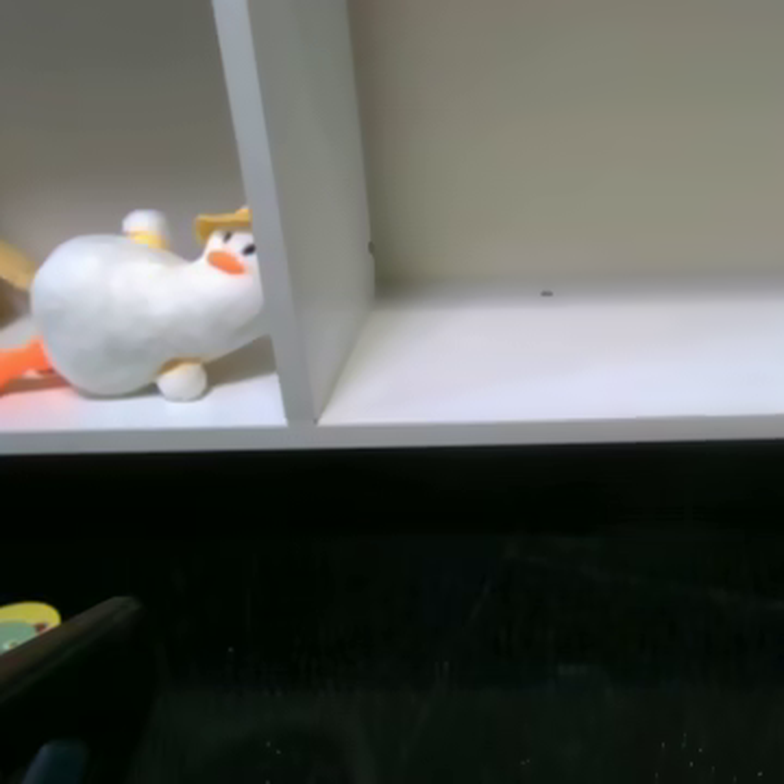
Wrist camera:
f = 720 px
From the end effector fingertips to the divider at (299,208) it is 25.4 cm.
